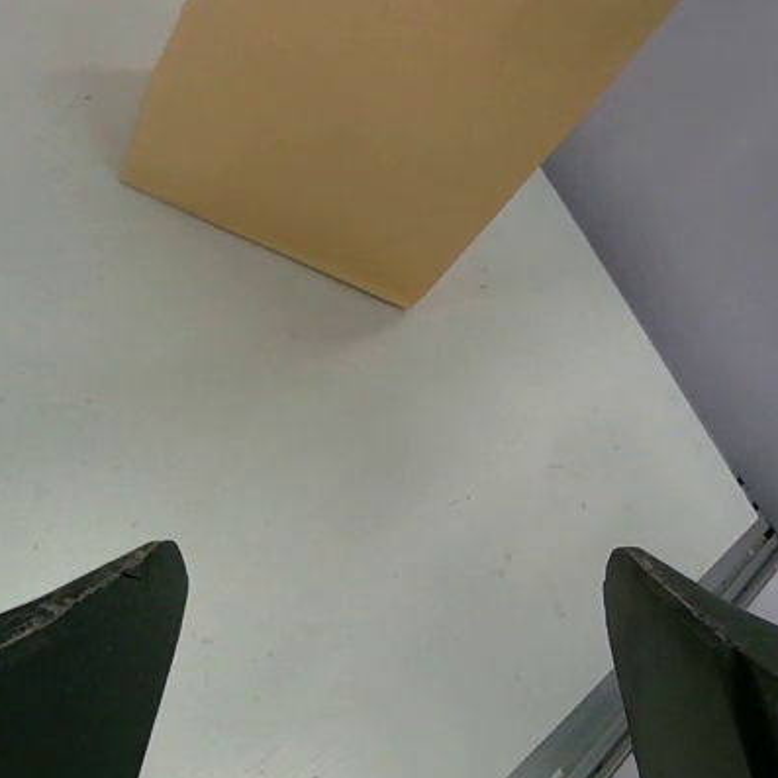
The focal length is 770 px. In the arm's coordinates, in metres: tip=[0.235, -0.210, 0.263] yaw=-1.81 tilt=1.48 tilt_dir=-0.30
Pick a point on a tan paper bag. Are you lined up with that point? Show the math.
Tan paper bag: pixel (351, 134)
Going straight down, the gripper lands at: (65, 773)
Offset right in the image ≈ 0.039 m
Offset up in the image ≈ 0.315 m
Image right, in the arm's axes = (cos(yaw), sin(yaw)) = (cos(-1.81), sin(-1.81)) = (-0.237, -0.972)
Image up, in the arm's axes = (-sin(yaw), cos(yaw)) = (0.972, -0.237)
Move = offset right × image right + offset up × image up = 0.039 × (-0.237, -0.972) + 0.315 × (0.972, -0.237) = (0.297, -0.113) m
Target = tip + move = (0.235, -0.210) + (0.297, -0.113) = (0.532, -0.323) m
Length of the move = √(0.297² + (-0.113)²) = 0.318 m
Lined up (within 0.02 m)? 0.318 ≥ 0.02, so no
